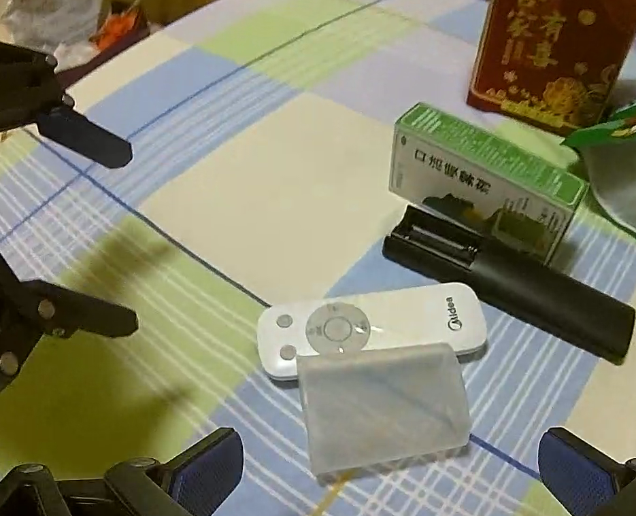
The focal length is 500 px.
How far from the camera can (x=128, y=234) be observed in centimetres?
30.1

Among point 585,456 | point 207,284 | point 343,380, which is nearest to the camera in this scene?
point 585,456

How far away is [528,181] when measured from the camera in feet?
0.80

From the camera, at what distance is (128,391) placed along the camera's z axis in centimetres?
23.6

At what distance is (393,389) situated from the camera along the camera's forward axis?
21.8 cm

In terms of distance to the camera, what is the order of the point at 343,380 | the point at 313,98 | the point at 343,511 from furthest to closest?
the point at 313,98
the point at 343,380
the point at 343,511

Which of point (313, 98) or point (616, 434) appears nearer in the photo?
point (616, 434)

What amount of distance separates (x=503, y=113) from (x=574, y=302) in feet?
0.58

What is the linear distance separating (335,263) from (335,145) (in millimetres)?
102

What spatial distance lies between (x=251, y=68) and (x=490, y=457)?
351 mm

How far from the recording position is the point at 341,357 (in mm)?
226

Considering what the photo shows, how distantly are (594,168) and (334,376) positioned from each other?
21.1 cm

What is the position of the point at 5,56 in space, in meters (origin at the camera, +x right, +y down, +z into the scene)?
(-0.146, -0.095, 0.190)

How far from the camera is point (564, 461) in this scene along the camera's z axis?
10.0 cm

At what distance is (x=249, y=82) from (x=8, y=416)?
0.989 ft

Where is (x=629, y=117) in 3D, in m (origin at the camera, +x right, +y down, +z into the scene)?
(0.205, -0.101, 0.288)

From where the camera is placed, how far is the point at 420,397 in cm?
21.6

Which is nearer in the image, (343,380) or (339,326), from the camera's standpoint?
(343,380)

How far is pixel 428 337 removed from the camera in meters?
0.23

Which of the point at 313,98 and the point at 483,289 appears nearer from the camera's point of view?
the point at 483,289

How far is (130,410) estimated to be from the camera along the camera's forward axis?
0.23 m

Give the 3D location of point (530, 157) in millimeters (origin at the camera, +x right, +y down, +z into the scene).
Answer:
(113, -57, 256)

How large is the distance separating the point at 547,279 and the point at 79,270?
0.27m
